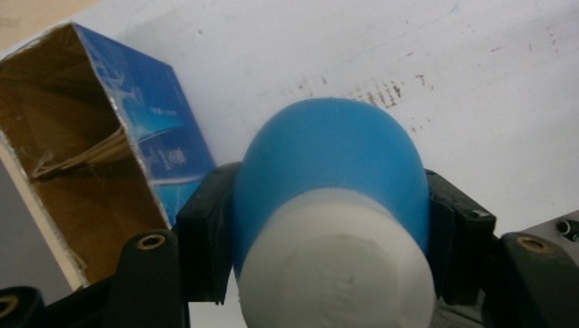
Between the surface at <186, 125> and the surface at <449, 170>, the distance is 34.4 centimetres.
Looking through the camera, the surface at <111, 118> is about 37.9 centimetres away.
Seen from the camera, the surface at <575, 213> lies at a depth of 39.0 centimetres.
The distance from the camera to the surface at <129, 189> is 35.3 centimetres.
